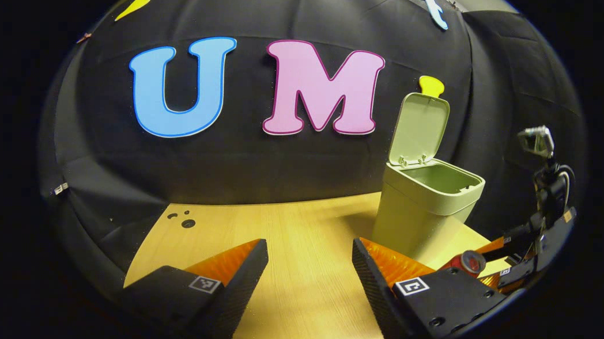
Question: Depth reading at pixel [378, 243] (centimeters)?
Answer: 45.2 cm, roughly.

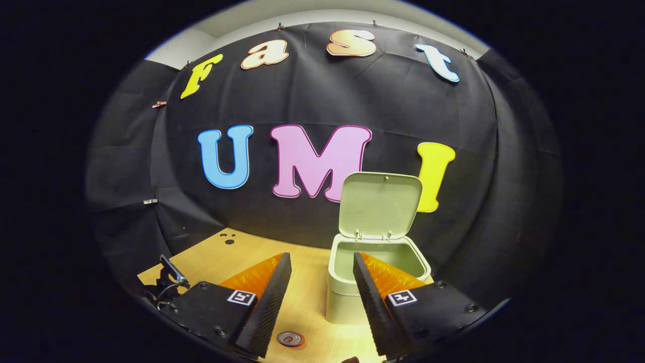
Question: Depth reading at pixel [418, 273] (centimeters)?
Answer: 25.1 cm, roughly.

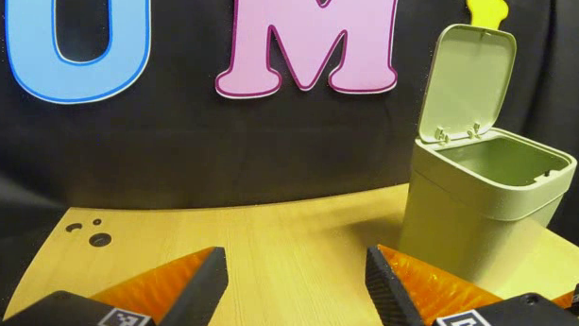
Question: Depth reading at pixel [435, 2] (centimeters)?
Answer: 48.4 cm, roughly.

